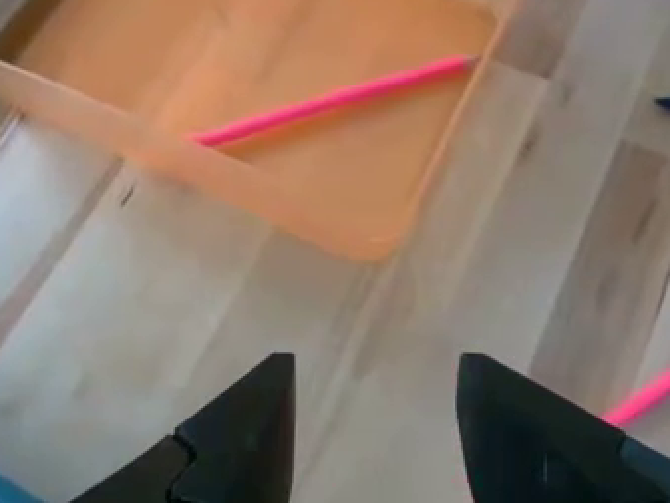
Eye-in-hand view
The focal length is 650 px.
Question: How far does the pink pencil near (x=335, y=100) lie from the point of view of this shot in centimetres? A rough figure will do. Leave out the unit.
Answer: 34

Question: Find the depth of the spot at pixel (x=553, y=368). In centimetres, please. A rough figure will do. Leave out the unit.
Answer: 29

Question: How far does the camera sit from the spot at pixel (x=104, y=446) in centimetres? A rough figure will do. Leave out the unit.
Answer: 28

Question: What's the range from the camera to the spot at pixel (x=66, y=130) in centimetres? A rough figure will do. Leave out the unit.
Answer: 34

Question: Depth reading at the spot at pixel (x=80, y=474) in centimetres? A rough figure will do. Leave out the unit.
Answer: 28

Question: Say how far the spot at pixel (x=90, y=120) is from the pink pencil near (x=335, y=100). In centimetres, please. A rough figure will do. Leave out the unit.
Answer: 12

Question: distance from camera to the spot at pixel (x=422, y=169) in centimetres? A rough figure will do. Leave out the unit.
Answer: 33

Question: What is the distance between the camera and the spot at pixel (x=90, y=120) in centimetres? A rough figure will do. Leave out the unit.
Answer: 30

